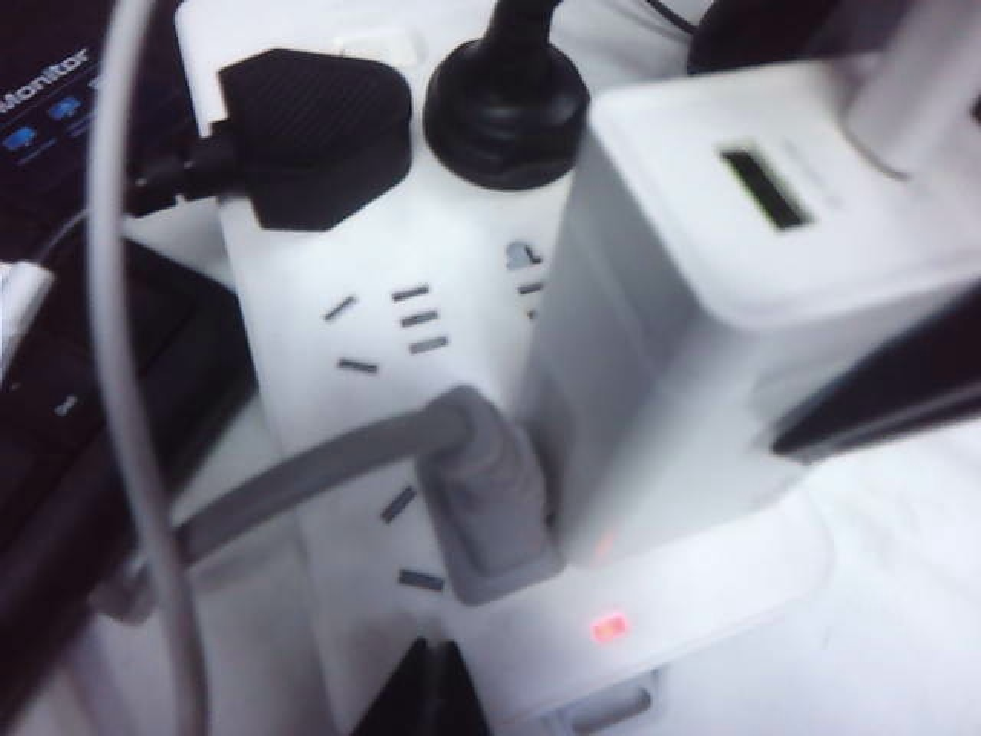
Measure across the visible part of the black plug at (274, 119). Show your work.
Actual size ≈ 3.6 cm
Endpoints: (264, 225), (282, 49)
Size in pixels = √((282 - 264)² + (225 - 49)²) = 177 px
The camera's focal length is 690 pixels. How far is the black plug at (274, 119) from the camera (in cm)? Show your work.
Depth = focal length × actual size / size in pixels = 690 × 3.6 / 177 = 14.0 cm
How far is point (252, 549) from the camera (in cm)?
14.9
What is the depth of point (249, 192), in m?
0.14
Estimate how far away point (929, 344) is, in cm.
6.8
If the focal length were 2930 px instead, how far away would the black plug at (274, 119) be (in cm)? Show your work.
Depth = focal length × actual size / size in pixels = 2930 × 3.6 / 177 = 59.6 cm
